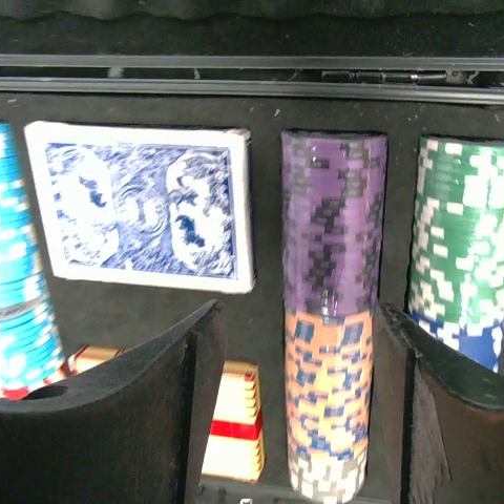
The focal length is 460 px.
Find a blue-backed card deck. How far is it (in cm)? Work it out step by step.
Pixel: (142, 188)
Opposite edges: (136, 283), (142, 128)
Size in the image = √((142 − 136)² + (283 − 128)²) = 155 px
True size ≈ 6.6 cm
Distance = focal length × true size ÷ size in the image = 460 × 6.6 ÷ 155 = 19.6 cm
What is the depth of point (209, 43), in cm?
16.1
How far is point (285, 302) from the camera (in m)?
0.19
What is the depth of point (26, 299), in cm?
20.7
